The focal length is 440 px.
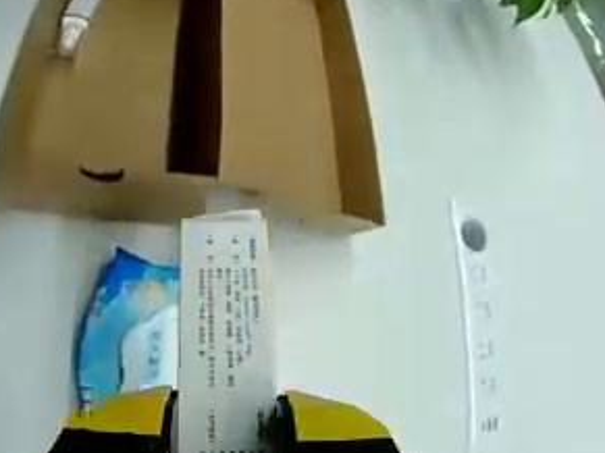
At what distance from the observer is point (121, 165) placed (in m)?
0.340

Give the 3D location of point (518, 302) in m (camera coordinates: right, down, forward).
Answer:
(0.263, 0.094, 0.482)

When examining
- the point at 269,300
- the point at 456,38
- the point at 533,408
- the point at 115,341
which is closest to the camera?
the point at 269,300

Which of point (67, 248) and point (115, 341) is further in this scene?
point (67, 248)

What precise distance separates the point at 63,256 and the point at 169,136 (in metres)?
0.140

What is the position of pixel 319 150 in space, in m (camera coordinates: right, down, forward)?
(0.016, -0.068, 0.393)

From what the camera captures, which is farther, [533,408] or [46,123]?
[533,408]

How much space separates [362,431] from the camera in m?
0.089

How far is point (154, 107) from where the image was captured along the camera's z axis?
0.370 metres

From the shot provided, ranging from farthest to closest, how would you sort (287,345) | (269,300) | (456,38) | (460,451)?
(456,38), (460,451), (287,345), (269,300)

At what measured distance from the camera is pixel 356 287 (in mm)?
397

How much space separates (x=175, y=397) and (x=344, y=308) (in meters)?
0.288

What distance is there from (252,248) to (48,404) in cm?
24.3

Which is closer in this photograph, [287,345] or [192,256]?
[192,256]

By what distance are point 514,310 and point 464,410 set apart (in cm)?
13.9

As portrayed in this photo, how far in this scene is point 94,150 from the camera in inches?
13.18

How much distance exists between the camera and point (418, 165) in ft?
1.581

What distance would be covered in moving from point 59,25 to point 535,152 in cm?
64.9

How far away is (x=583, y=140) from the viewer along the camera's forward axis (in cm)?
70.3

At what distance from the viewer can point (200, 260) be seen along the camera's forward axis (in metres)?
0.127

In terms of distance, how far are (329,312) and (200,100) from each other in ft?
0.692

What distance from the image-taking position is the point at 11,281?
0.908ft

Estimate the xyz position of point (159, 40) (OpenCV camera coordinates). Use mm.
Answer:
(-140, -187, 396)
